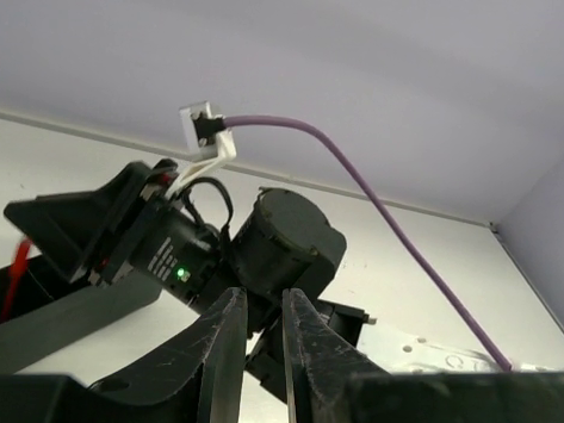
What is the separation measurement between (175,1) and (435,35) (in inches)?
16.04

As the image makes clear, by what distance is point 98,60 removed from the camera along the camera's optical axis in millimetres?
696

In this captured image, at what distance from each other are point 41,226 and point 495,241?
3.075ft

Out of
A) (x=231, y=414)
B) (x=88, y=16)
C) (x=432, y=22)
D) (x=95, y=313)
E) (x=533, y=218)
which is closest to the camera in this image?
(x=231, y=414)

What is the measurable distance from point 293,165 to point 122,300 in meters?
0.49

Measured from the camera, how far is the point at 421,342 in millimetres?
344

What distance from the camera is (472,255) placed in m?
0.93

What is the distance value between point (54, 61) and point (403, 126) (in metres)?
0.59

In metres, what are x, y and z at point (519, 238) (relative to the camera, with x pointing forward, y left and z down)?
(1.050, -0.538, 0.063)

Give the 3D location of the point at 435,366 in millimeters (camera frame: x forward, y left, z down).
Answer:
(324, -109, 110)

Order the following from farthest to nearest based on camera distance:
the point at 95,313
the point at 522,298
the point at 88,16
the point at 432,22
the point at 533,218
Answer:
the point at 533,218, the point at 522,298, the point at 432,22, the point at 88,16, the point at 95,313

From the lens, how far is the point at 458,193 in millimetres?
1025

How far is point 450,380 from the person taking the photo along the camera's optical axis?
0.03 meters

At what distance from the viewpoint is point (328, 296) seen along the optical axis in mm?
667

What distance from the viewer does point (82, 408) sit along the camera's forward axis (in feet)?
0.13

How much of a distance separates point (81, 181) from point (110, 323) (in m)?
0.24

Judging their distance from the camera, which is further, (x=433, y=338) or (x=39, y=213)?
(x=433, y=338)

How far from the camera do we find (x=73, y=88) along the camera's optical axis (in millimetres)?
718

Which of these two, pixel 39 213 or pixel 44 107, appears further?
pixel 44 107

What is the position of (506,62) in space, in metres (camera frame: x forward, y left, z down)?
(0.824, -0.389, -0.257)

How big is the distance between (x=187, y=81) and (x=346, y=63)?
256 millimetres

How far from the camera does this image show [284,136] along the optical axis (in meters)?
0.85

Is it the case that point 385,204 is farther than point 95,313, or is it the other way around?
point 385,204
